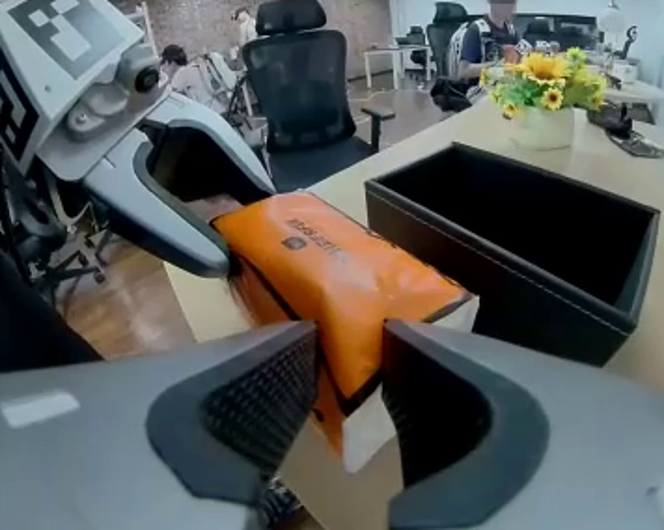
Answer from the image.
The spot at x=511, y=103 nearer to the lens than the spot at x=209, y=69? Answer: yes
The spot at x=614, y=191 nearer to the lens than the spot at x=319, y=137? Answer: yes
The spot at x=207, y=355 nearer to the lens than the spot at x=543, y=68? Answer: yes
